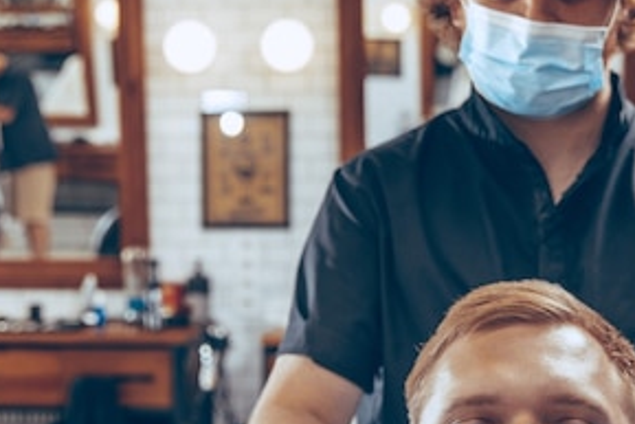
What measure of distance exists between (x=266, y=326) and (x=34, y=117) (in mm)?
1159

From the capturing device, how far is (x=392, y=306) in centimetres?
152

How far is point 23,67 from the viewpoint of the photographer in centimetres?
432

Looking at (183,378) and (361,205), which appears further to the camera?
(183,378)

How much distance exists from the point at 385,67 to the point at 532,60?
2613mm

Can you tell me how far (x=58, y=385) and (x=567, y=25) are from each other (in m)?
2.79

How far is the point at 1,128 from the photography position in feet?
14.2

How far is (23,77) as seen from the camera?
4.32 metres

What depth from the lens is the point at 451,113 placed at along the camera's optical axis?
1606 mm

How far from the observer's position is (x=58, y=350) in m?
3.84

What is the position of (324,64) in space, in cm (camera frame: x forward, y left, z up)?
(416, -3, 54)

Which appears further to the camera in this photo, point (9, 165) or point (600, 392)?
point (9, 165)

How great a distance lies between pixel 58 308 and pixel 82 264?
20 centimetres

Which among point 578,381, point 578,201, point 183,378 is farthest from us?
point 183,378

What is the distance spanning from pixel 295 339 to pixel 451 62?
258 cm

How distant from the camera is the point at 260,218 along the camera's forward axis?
4.22 m

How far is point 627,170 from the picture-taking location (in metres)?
1.49

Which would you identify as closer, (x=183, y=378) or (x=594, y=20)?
(x=594, y=20)

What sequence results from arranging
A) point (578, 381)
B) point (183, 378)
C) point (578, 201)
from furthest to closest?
point (183, 378) → point (578, 201) → point (578, 381)

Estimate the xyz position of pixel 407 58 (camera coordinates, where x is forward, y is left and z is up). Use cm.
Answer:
(404, -32, 55)

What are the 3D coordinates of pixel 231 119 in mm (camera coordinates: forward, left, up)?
(4220, 311, 338)

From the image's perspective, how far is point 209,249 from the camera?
167 inches

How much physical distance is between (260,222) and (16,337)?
3.10 feet
